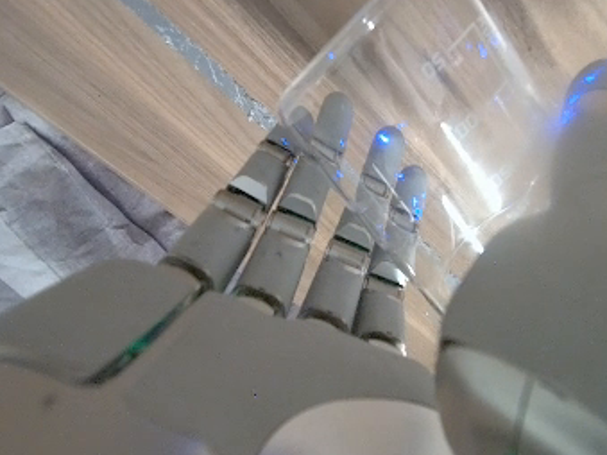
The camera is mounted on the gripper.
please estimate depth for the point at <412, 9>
Maybe 0.147 meters.
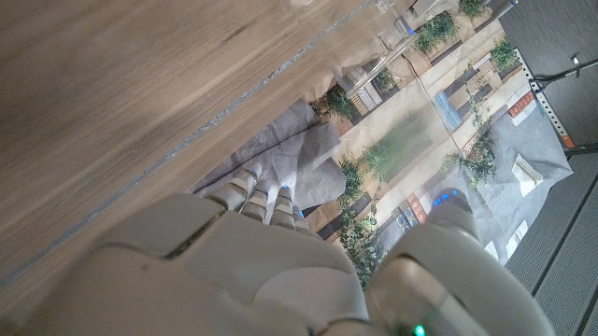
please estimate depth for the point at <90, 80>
Maybe 0.112 meters.
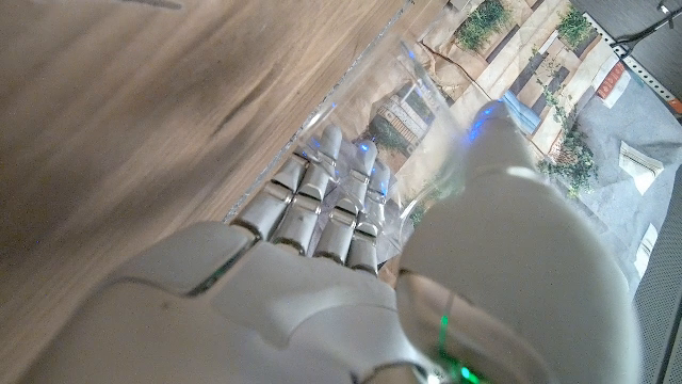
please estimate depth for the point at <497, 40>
Maybe 0.667 meters.
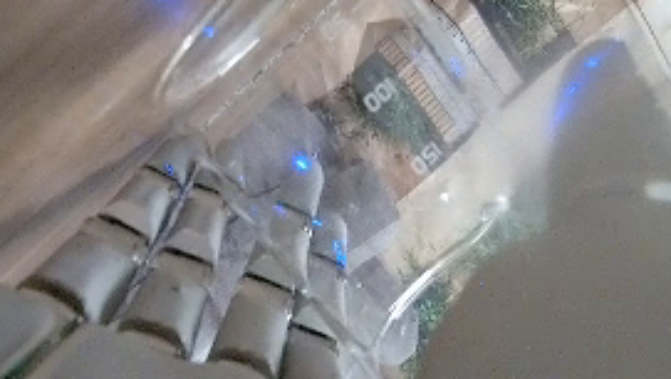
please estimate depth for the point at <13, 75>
Maybe 0.069 meters.
